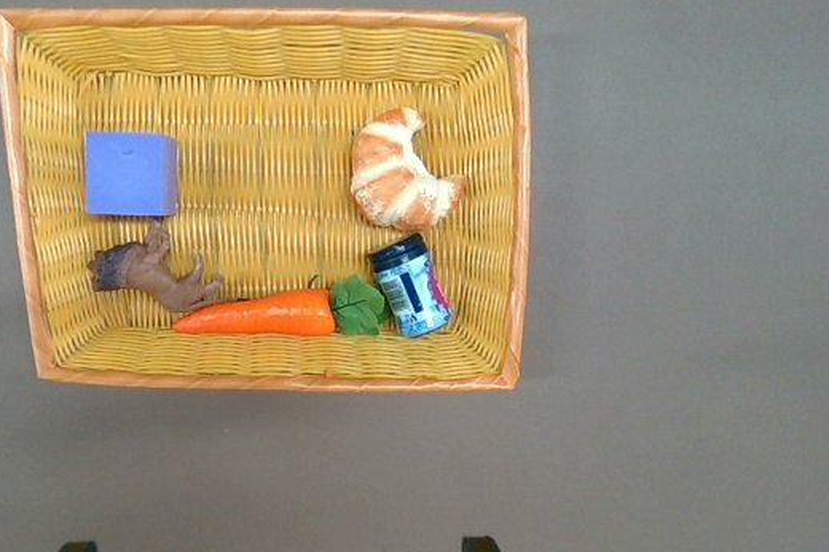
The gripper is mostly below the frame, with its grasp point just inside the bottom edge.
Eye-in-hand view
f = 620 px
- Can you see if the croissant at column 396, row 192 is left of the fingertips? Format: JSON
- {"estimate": false}
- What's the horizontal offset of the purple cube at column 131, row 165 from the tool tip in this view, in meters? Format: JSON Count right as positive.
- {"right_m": -0.133}
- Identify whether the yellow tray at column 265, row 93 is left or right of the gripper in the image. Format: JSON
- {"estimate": "left"}
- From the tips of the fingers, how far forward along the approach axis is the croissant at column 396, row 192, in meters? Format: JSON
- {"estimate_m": 0.340}
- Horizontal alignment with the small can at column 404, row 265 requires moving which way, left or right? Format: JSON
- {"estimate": "right"}
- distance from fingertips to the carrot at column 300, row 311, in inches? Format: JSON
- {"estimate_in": 14.1}
